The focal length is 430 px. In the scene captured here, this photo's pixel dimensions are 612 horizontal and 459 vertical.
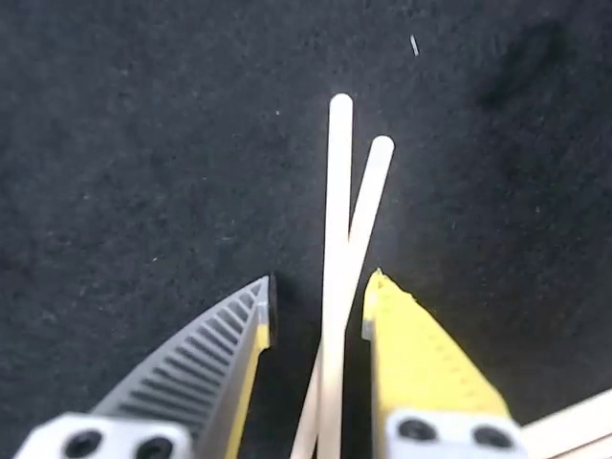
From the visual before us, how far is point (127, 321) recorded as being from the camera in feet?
0.424

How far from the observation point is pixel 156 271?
12.6 centimetres

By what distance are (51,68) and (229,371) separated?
8.9 cm

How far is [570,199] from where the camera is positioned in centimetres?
12.6

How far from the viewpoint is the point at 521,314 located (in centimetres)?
13.2

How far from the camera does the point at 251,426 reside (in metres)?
0.139

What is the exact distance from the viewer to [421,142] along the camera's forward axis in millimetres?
123

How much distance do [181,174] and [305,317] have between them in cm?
5.6

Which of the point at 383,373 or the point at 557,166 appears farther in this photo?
the point at 557,166

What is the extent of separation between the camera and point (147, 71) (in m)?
0.114

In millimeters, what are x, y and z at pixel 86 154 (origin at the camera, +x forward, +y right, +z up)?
(118, -57, 19)

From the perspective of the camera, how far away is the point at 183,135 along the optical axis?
118 millimetres

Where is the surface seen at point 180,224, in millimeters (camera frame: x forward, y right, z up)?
(124, -33, 0)

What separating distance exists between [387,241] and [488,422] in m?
0.061

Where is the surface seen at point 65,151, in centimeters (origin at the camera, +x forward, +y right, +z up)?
(11.8, -6.2, 1.9)

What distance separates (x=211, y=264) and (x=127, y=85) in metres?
0.053

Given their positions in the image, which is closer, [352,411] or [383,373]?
[383,373]

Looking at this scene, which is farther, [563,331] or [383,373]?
[563,331]

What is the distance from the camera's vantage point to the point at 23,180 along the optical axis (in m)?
0.119

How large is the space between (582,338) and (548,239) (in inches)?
1.34

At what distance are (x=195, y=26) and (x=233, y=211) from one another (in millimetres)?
50
